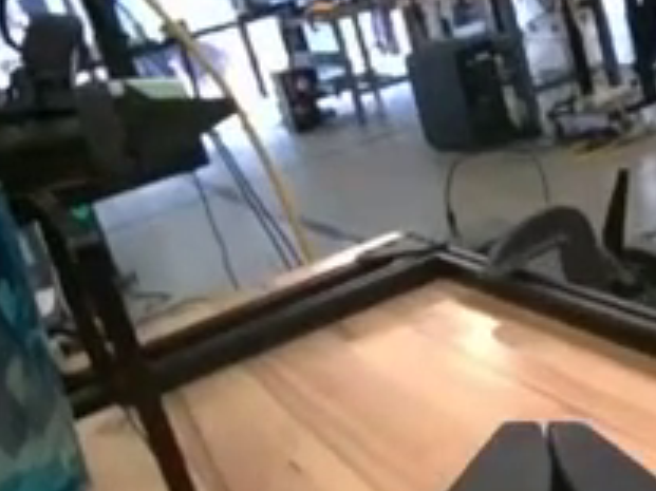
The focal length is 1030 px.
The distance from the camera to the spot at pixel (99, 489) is 21 inches.
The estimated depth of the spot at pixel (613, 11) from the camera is 178 inches.
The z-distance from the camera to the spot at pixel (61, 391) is 21 inches.
